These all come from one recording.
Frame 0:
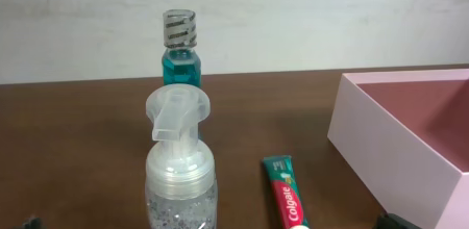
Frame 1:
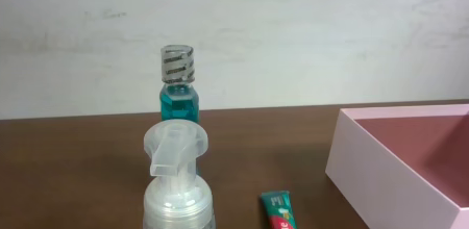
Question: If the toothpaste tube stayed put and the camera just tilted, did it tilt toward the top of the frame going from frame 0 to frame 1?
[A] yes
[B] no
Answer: [A]

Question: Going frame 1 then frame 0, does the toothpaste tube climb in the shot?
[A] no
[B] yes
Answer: [B]

